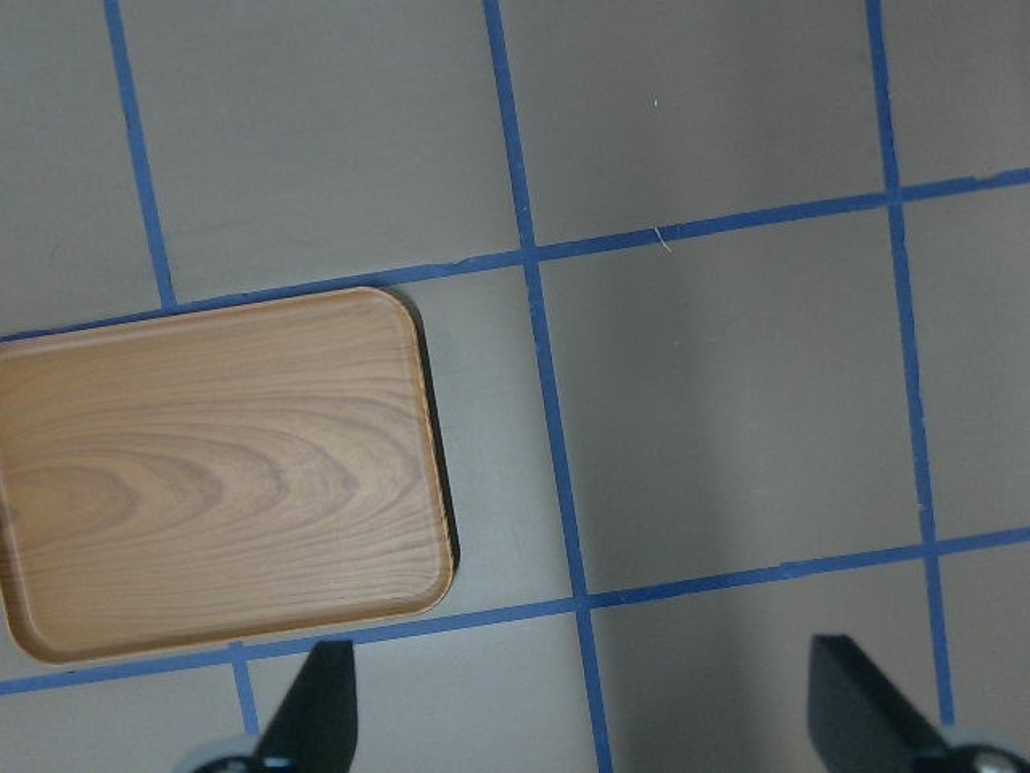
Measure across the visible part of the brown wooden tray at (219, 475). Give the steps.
Physical size ≈ 22.3 cm
Edge pixels: (188, 314), (236, 636)
Size in pixels = √((236 - 188)² + (636 - 314)²) = 326 px
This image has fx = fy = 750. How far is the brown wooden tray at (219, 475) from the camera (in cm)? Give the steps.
Depth = focal length · physical size / size in pixels = 750 · 22.3 / 326 = 51.3 cm
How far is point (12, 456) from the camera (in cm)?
50.6
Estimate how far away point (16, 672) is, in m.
0.521
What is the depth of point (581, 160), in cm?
49.0
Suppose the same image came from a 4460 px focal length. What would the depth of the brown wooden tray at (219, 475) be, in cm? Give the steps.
Depth = focal length · physical size / size in pixels = 4460 · 22.3 / 326 = 305.1 cm
